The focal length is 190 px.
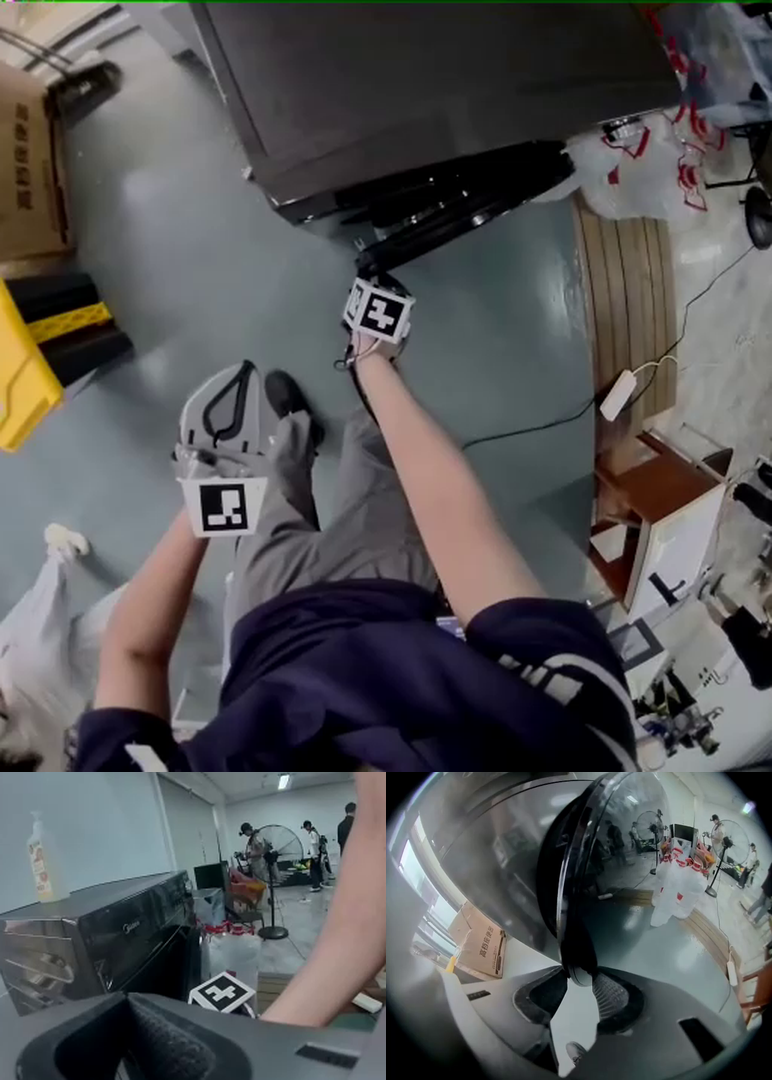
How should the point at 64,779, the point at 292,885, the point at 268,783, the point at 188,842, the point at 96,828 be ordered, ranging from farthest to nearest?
the point at 292,885, the point at 268,783, the point at 188,842, the point at 96,828, the point at 64,779

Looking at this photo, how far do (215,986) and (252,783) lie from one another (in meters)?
5.608

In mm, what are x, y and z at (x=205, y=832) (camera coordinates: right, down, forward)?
(328, -1892, 3746)

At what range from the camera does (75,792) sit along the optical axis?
103.6 cm

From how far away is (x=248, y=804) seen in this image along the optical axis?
4462 millimetres

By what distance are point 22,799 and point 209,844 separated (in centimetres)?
361.4

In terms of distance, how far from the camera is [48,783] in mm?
815

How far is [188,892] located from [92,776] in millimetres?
1483

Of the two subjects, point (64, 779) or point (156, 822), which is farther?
point (156, 822)

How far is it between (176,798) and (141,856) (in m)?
1.631

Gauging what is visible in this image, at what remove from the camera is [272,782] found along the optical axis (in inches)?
160.36

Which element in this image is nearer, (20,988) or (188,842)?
(20,988)

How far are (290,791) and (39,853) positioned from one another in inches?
218.28

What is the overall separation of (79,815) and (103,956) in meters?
1.366

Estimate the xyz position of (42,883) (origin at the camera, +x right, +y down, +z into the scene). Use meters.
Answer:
(-0.468, -0.129, 0.467)

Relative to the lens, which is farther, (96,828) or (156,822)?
(156,822)

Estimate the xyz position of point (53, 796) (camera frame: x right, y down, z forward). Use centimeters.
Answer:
(-88.5, -88.5, 87.1)

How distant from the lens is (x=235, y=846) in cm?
477.7

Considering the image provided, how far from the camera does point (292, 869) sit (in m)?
5.157

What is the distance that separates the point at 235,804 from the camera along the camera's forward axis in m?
4.537

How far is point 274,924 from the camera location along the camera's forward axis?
322.1 cm

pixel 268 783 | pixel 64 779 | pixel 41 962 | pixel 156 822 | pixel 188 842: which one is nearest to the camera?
pixel 41 962

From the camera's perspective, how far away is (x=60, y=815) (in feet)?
3.083
